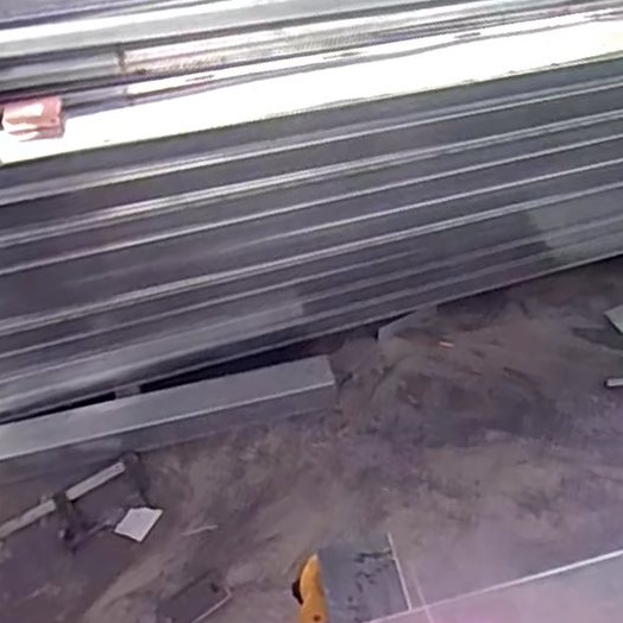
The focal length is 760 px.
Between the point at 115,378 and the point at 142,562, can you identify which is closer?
the point at 142,562

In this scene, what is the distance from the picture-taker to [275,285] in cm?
159.4

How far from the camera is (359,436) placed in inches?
63.55

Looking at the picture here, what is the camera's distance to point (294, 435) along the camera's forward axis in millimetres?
1625

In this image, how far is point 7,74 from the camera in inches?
55.58

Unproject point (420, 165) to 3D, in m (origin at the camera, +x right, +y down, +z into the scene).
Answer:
(0.215, -0.287, 1.472)

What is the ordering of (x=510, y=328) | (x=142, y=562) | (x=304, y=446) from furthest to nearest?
(x=510, y=328) → (x=304, y=446) → (x=142, y=562)

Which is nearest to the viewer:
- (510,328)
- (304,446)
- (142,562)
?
(142,562)

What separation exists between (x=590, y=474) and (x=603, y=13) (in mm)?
1010

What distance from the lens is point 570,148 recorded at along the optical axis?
156.5 cm

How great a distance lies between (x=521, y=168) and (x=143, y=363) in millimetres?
886

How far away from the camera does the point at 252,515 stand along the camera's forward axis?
1500 millimetres

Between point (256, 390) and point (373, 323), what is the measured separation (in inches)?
12.50

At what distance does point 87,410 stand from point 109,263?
1.103 ft

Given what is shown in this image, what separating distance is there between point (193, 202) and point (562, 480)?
3.004ft

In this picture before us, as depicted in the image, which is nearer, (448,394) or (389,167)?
(389,167)

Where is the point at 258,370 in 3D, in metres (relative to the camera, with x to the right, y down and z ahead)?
(-0.110, 0.124, 1.642)

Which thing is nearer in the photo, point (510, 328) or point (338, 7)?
point (338, 7)

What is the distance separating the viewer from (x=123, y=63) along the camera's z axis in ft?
4.710

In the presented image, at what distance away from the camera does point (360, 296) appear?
5.558ft

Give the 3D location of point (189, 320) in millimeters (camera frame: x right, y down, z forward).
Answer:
(-247, 17, 1579)

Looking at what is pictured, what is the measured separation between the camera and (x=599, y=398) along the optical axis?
163.9 cm

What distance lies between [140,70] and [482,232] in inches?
31.07
